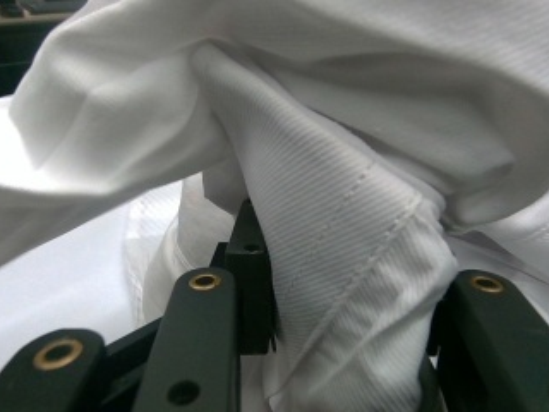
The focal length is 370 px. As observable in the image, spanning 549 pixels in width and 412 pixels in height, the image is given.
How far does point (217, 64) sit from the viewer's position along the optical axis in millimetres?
80

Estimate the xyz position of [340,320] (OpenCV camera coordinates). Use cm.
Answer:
(1.3, 2.2, 7.1)

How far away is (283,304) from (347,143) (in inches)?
1.42

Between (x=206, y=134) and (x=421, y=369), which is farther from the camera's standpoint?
(x=206, y=134)

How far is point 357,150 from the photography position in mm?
70

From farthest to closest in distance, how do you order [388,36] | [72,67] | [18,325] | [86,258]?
[86,258]
[18,325]
[72,67]
[388,36]

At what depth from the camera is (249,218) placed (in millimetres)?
93

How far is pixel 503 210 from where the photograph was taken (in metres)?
0.075

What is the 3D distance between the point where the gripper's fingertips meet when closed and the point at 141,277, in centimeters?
21.0

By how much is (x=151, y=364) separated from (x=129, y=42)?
7.0 cm

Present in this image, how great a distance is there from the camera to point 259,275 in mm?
79

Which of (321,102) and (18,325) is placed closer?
(321,102)

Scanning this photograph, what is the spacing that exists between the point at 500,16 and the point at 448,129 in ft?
0.064

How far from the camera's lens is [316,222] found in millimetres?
72

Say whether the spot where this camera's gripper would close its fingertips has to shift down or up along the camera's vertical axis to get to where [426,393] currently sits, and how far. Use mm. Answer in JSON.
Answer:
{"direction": "down", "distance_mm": 27}

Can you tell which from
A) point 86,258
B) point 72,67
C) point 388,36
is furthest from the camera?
point 86,258

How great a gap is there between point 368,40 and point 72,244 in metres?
0.327

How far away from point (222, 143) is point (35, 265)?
282 millimetres

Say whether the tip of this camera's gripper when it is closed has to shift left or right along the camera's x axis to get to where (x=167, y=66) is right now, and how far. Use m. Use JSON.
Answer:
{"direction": "left", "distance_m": 0.038}

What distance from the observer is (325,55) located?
0.069m

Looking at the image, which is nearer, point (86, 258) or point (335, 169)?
point (335, 169)

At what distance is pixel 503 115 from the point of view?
2.55 inches

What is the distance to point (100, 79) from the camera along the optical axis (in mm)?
89

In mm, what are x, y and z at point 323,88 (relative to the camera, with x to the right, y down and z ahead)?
(10, -23, 73)

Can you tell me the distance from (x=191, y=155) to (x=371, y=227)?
0.050m

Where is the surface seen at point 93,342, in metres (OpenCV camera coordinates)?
(-0.029, 0.022, 0.060)

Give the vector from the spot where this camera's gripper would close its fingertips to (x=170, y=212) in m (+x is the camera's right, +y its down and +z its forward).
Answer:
(-0.111, -0.002, 0.244)
